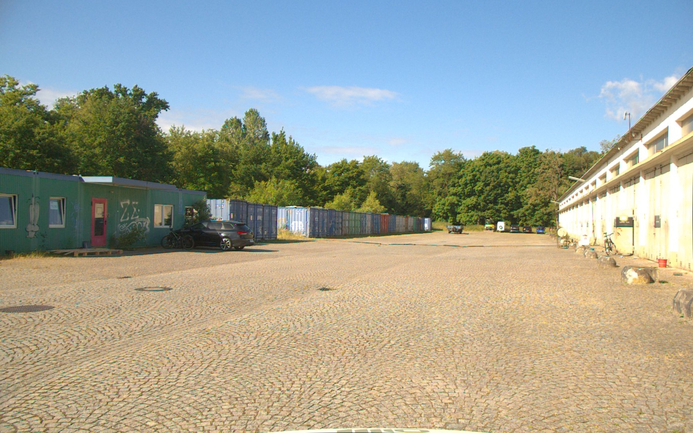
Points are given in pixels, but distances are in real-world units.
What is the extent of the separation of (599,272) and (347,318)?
12.0 meters

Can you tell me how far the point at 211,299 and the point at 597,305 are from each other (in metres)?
7.40

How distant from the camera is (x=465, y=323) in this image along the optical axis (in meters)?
8.99

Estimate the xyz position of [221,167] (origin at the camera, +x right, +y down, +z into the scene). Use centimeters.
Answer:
(-1679, -551, 7468)

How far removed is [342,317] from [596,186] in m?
38.3

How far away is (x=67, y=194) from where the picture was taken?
23705 millimetres

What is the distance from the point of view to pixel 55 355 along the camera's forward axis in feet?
22.6

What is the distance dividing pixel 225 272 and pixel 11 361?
11578 millimetres

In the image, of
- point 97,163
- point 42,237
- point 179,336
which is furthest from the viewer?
point 97,163

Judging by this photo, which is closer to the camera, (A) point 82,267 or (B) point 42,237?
(A) point 82,267

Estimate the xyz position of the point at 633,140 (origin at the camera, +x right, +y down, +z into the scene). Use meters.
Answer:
(12.47, -3.06, 25.81)

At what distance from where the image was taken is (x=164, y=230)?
100ft

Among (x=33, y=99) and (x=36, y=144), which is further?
(x=33, y=99)

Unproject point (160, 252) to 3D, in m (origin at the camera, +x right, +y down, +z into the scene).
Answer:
(-8.94, 1.74, 27.20)

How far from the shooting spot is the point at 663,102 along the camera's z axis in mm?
20322

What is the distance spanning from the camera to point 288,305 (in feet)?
37.6

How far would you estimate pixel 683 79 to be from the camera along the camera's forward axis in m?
17.4

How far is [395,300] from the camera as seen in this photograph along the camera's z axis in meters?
11.9

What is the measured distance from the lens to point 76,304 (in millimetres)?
10672

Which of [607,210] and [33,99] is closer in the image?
[607,210]

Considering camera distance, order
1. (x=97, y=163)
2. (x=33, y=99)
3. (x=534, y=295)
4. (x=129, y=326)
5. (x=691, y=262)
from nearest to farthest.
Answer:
1. (x=129, y=326)
2. (x=534, y=295)
3. (x=691, y=262)
4. (x=97, y=163)
5. (x=33, y=99)

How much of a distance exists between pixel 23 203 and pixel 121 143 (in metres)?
37.4

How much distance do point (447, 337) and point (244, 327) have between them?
3.06 metres
